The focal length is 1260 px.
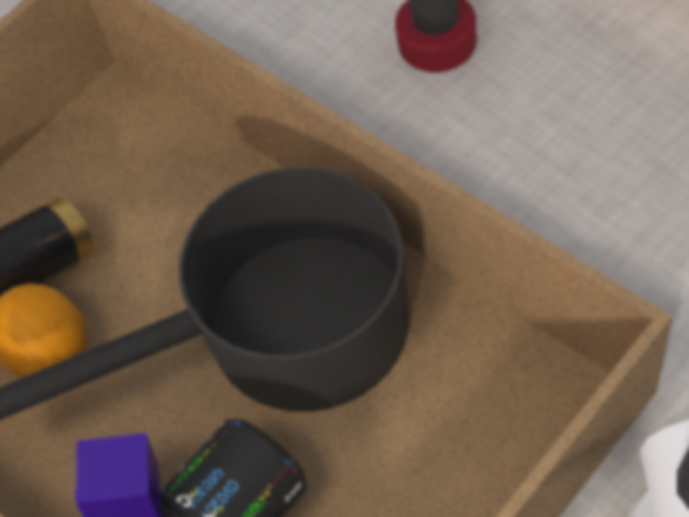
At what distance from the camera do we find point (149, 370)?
40.65 inches

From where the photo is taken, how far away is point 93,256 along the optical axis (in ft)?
3.608

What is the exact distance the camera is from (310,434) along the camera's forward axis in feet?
3.223

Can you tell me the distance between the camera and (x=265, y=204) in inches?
40.62

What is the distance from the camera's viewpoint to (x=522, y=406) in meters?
0.971

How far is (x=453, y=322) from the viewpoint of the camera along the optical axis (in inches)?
40.13

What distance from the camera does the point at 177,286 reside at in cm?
107.3

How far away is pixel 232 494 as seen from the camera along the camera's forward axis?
881 millimetres
